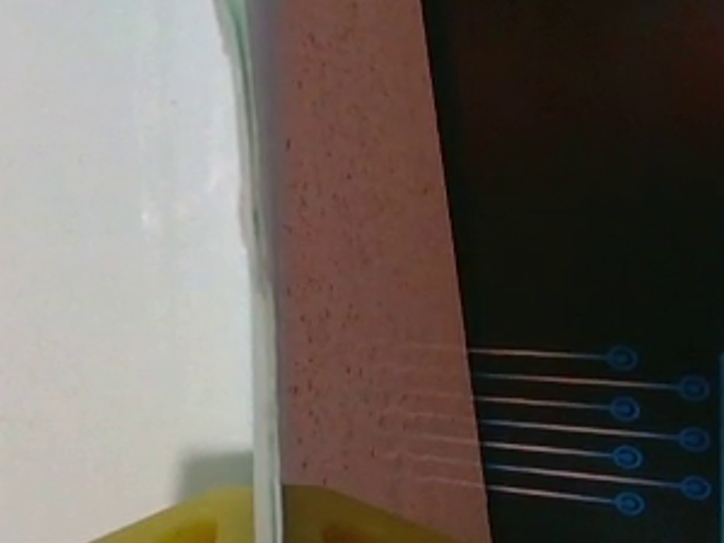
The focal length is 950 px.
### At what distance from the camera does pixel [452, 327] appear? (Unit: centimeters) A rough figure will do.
56 centimeters

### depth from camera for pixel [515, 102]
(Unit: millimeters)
532 millimeters

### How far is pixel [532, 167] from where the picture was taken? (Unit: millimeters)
548 millimeters

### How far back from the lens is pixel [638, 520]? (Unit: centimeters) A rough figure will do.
65 centimeters

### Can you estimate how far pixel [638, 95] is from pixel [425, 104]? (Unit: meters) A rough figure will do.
0.11 meters

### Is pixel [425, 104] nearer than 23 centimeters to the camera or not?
no

